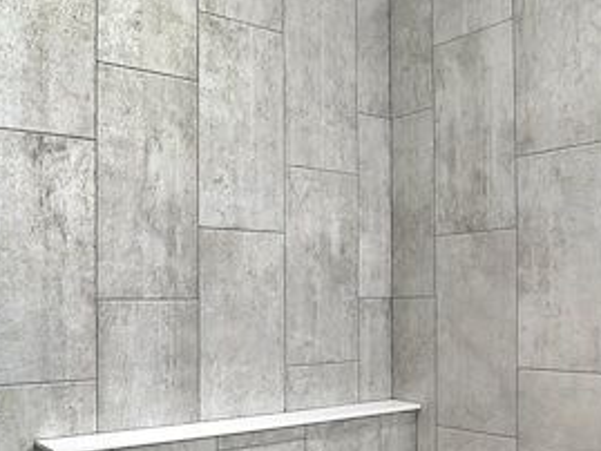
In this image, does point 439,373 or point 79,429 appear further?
point 439,373

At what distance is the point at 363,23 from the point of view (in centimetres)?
295

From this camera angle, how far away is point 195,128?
2466 mm

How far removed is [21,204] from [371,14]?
152 centimetres

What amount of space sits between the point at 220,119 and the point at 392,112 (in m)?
0.76

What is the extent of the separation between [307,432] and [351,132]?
1085mm

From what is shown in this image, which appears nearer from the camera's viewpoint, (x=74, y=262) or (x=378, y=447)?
(x=74, y=262)

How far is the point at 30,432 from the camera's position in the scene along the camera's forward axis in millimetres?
2049

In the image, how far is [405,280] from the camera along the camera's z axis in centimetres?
290

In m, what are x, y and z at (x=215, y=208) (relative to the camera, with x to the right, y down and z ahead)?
(-0.27, -0.05, 2.49)

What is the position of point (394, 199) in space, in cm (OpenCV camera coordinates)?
(35, -9, 296)

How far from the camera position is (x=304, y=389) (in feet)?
8.71

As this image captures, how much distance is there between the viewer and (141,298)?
2.29 meters

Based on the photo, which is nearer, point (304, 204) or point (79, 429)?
point (79, 429)

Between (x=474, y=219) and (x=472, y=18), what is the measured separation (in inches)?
26.4

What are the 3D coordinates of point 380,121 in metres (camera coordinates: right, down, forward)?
(0.29, -0.38, 2.97)

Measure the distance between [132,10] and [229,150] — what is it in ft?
1.66

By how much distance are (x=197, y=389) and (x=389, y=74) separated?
139 centimetres

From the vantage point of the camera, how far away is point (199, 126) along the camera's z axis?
8.13 feet

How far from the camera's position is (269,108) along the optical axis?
2654 millimetres

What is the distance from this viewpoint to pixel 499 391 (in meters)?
2.54
